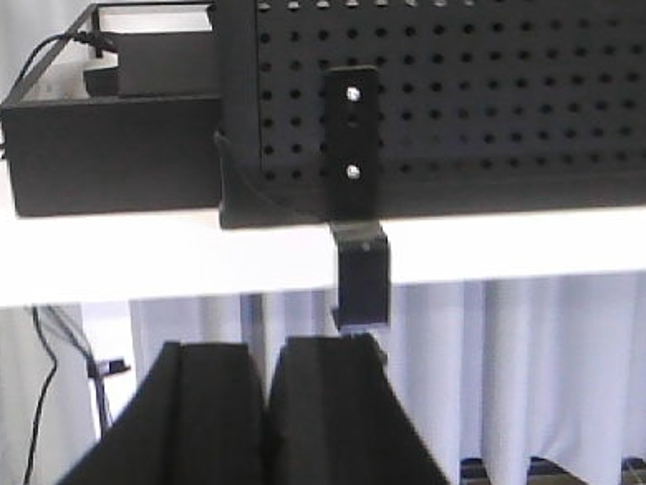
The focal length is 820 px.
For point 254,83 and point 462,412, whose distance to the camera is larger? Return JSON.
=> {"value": "point 462,412"}
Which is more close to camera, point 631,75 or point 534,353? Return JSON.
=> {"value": "point 631,75"}
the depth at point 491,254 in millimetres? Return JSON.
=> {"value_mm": 485}
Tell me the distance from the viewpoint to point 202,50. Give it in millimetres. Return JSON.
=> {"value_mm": 501}
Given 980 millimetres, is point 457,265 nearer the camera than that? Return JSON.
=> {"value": true}
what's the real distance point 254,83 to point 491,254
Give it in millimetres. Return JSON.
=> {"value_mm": 169}
